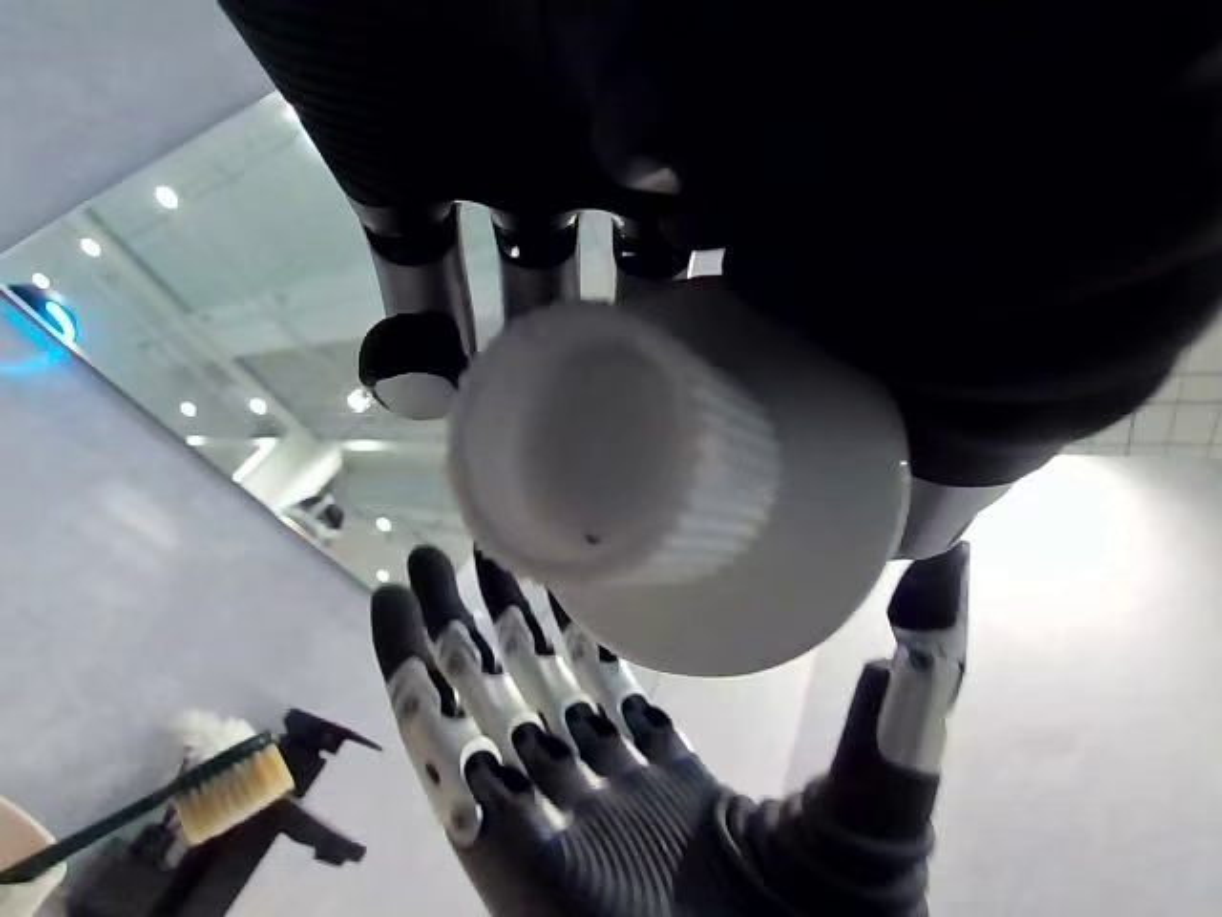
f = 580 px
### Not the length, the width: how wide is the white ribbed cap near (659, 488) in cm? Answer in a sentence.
Edge to edge, the white ribbed cap near (659, 488) spans 3.9 cm.

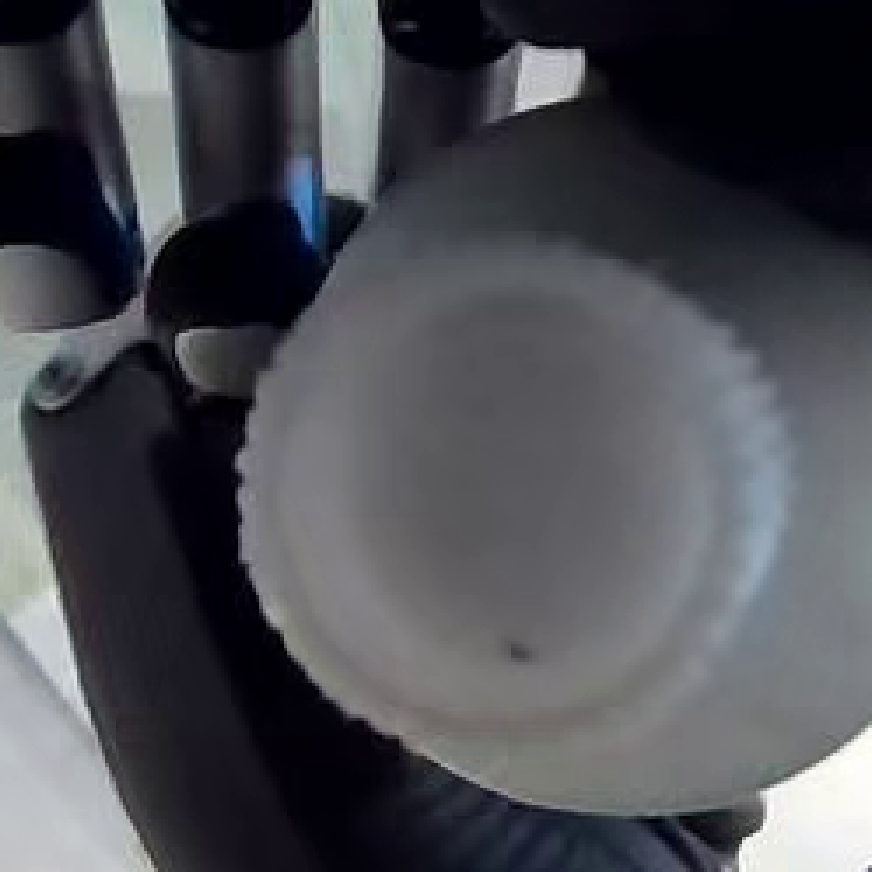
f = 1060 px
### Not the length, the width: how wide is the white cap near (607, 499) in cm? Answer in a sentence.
Edge to edge, the white cap near (607, 499) spans 4.0 cm.

